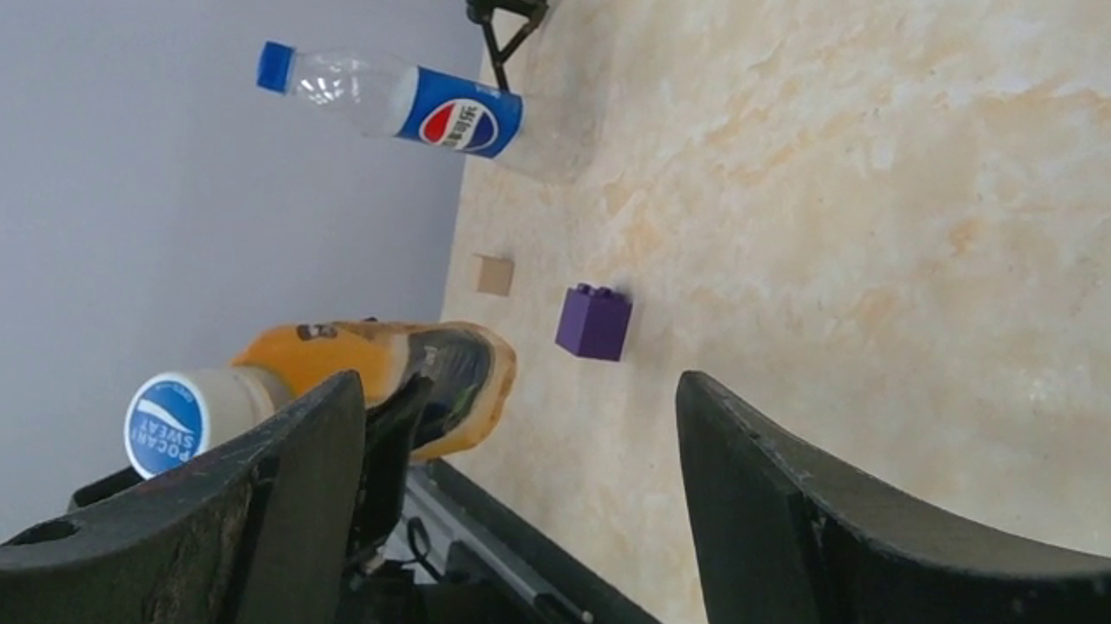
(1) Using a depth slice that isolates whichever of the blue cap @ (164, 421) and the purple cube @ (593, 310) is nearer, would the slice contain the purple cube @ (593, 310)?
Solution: no
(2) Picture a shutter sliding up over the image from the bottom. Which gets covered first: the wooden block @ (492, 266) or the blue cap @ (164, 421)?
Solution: the blue cap
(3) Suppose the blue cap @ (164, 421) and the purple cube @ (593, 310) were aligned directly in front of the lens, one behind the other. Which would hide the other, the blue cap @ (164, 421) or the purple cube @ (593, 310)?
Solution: the blue cap
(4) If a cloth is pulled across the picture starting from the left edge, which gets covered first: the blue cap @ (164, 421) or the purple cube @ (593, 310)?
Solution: the blue cap
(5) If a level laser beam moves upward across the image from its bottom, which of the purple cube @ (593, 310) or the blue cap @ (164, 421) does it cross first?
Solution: the blue cap
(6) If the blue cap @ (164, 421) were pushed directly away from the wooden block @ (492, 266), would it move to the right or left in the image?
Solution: left
